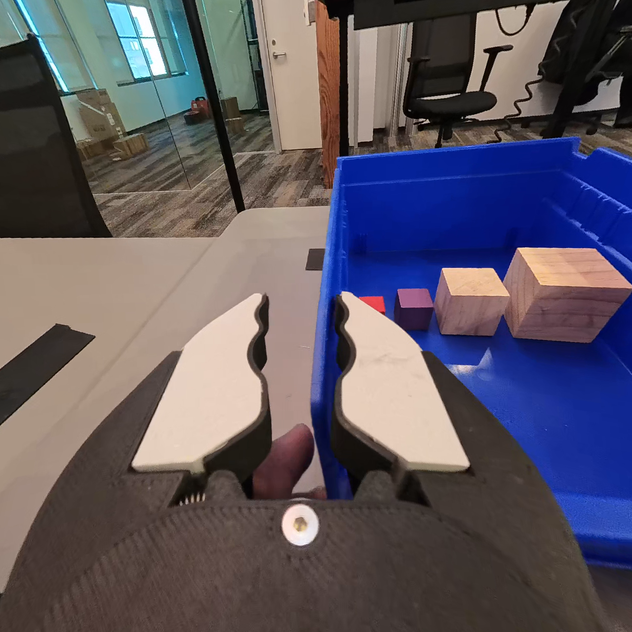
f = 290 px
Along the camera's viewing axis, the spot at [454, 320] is 23.1 cm out.
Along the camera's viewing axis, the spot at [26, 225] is 76.4 cm out.
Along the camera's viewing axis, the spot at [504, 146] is 27.9 cm out.
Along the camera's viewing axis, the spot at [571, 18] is 271.8 cm out.
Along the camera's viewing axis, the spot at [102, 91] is 449.8 cm out.
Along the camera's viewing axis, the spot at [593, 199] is 24.6 cm out.
